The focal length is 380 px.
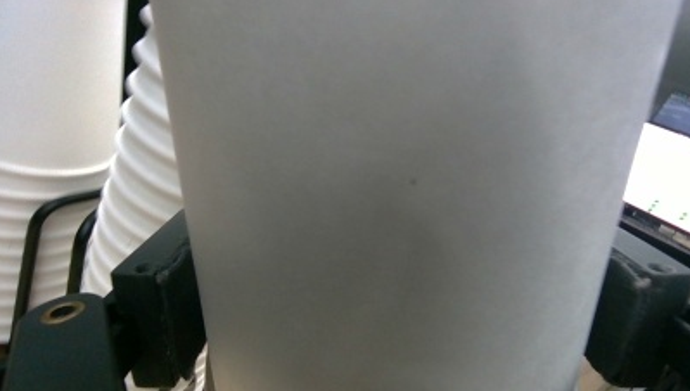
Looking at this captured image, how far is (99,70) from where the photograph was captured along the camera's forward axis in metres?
0.204

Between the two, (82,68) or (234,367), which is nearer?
(234,367)

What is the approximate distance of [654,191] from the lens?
159.0 cm

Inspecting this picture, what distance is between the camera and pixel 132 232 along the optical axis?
172 millimetres

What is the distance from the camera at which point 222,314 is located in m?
0.063

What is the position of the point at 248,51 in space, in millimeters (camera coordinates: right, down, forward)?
(-11, -17, 44)

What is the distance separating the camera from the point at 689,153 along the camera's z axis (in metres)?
1.523

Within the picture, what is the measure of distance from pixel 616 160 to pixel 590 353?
0.150ft

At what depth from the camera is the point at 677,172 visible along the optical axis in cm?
154.7

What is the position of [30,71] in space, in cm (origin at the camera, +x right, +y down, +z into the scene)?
(-15.4, -6.1, 18.4)

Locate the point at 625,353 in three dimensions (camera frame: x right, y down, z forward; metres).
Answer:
(0.050, 0.028, 0.066)

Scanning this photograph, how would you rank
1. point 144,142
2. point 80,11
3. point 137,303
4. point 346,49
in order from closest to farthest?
point 346,49, point 137,303, point 144,142, point 80,11

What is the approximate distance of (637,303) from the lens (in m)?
0.063

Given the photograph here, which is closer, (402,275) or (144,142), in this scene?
(402,275)

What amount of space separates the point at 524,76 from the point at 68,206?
0.246 meters

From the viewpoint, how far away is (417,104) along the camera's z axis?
0.043 m

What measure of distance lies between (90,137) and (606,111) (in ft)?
0.800

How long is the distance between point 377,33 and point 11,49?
0.219 meters

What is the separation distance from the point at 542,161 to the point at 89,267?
226 mm

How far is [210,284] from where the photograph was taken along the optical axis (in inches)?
2.47

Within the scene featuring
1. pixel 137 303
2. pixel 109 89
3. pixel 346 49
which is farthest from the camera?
pixel 109 89

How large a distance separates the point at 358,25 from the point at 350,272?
0.101ft

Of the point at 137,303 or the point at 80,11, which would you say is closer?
the point at 137,303
